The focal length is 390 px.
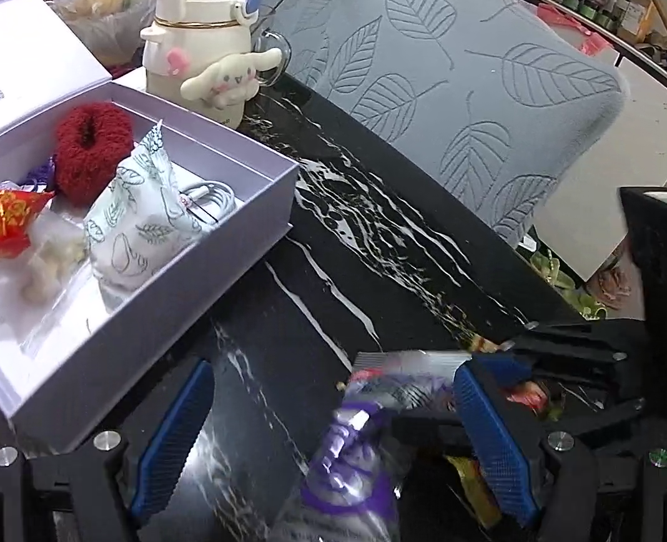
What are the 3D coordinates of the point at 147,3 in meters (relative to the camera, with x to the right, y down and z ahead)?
(-0.256, -0.366, 0.385)

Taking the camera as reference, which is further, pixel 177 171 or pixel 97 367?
pixel 177 171

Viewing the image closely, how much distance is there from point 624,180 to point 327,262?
1.464m

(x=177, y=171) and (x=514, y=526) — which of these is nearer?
(x=514, y=526)

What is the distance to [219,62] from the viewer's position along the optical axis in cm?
25.6

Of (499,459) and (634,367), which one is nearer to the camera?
(499,459)

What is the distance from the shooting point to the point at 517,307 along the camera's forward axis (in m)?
0.282

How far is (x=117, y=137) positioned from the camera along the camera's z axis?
24.1 cm

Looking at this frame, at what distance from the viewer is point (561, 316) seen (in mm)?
288

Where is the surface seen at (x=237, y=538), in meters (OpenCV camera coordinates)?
(-0.044, 0.125, 0.143)

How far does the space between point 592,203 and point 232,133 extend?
153.4cm

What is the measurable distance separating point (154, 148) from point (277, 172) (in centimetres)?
8.6

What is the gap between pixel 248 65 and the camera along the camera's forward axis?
27.3cm

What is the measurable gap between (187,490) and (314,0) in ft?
2.922

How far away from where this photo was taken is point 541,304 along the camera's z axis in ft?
0.961

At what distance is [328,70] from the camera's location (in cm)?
51.9

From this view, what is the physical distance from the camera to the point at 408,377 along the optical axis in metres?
0.166

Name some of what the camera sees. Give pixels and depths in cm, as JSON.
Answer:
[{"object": "cream bottle", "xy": [201, 24], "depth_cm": 23.5}, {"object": "open lilac cardboard gift box", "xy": [182, 287], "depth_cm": 18.4}, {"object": "grey leaf-embossed cushion", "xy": [468, 86], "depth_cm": 41.6}, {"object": "fuzzy dark-red scrunchie", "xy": [91, 148], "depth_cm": 23.0}, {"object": "leaf-printed white pouch", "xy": [138, 225], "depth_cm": 17.0}]
